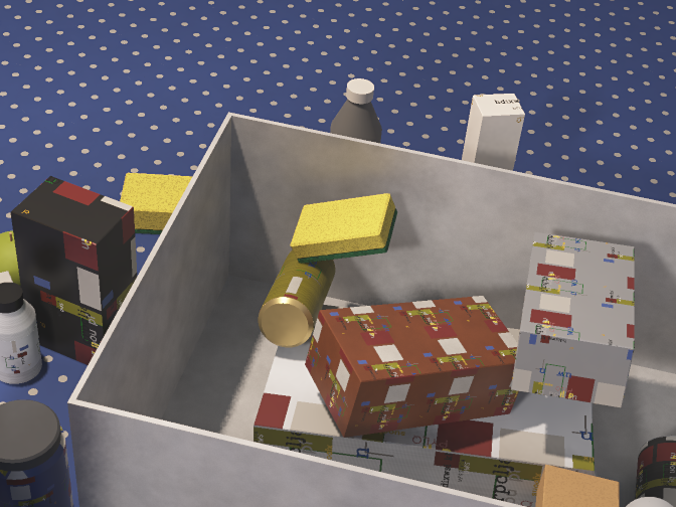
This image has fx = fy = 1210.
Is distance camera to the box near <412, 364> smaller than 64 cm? nope
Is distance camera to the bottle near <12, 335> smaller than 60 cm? nope
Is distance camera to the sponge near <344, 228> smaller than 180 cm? yep
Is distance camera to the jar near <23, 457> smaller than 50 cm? nope
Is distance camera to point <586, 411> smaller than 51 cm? nope
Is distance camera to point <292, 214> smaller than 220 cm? yep
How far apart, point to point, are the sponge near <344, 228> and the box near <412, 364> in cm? 19.5
